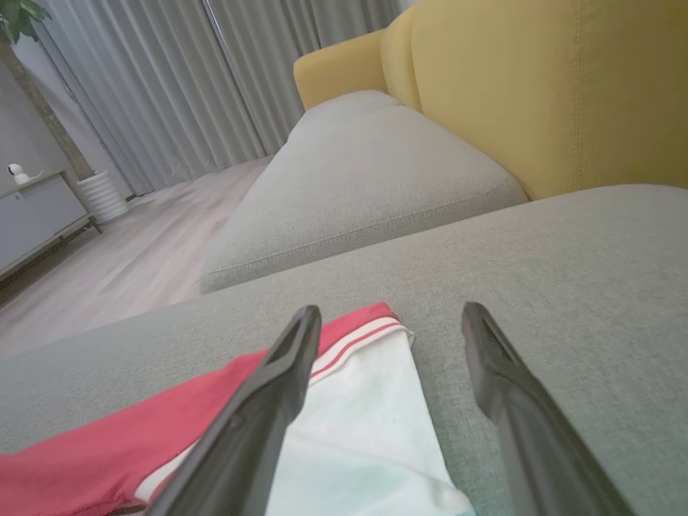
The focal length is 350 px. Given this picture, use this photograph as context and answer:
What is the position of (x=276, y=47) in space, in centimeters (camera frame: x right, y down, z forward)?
(-56.5, -180.9, 325.2)

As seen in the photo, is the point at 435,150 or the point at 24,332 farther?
the point at 24,332

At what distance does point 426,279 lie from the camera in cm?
28.0

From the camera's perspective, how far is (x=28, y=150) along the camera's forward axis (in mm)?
2805

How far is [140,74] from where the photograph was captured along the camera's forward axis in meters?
3.38

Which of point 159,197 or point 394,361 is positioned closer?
point 394,361

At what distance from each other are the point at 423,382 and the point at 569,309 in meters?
0.10

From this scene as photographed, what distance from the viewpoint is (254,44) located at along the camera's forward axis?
3.25 metres

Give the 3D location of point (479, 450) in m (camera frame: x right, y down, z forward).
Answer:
(0.062, 0.088, 0.149)

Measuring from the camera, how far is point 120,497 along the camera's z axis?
0.560ft

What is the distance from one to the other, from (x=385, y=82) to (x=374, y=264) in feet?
8.03

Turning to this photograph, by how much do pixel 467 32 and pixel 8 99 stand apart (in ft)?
11.23

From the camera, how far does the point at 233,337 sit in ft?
0.96

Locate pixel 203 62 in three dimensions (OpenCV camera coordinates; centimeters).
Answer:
(-120.8, -168.8, 332.3)

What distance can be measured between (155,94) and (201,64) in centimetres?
51.3

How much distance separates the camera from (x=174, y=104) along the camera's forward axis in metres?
3.48

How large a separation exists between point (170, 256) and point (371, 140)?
1352 millimetres

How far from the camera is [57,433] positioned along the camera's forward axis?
0.836ft

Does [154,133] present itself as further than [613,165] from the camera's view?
Yes

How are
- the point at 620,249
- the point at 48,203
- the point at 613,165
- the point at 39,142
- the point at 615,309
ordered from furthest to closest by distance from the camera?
the point at 39,142 → the point at 48,203 → the point at 613,165 → the point at 620,249 → the point at 615,309

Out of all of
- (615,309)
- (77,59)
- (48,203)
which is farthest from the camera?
(77,59)

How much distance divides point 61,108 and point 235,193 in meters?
1.92

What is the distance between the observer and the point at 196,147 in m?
3.65
